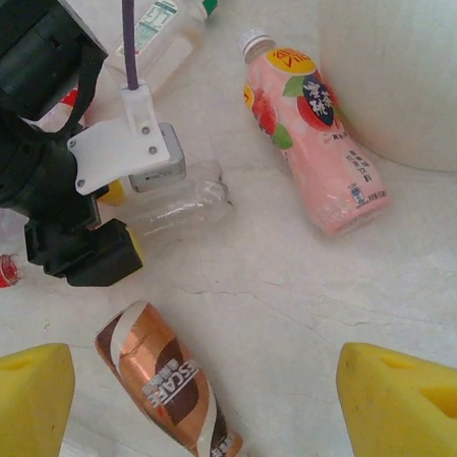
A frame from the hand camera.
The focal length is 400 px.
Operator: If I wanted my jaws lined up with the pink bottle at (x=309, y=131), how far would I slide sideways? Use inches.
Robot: 3.4 in to the right
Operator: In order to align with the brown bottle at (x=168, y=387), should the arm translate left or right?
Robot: left
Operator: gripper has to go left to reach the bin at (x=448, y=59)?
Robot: no
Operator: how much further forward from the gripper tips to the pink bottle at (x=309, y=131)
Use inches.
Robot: 10.0 in
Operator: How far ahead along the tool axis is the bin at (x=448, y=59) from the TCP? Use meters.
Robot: 0.161 m
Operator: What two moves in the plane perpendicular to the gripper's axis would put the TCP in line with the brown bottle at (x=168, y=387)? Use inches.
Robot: 1.0 in to the left, then 6.7 in down
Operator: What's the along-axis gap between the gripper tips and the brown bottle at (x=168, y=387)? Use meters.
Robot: 0.139 m
